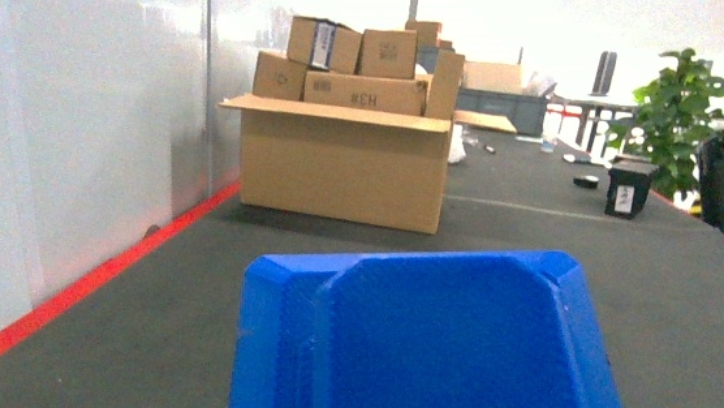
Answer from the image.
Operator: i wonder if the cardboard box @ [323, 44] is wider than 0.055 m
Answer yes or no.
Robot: Yes
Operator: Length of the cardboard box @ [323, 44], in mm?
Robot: Roughly 149 mm
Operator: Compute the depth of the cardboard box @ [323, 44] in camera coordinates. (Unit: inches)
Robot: Roughly 44.1 in
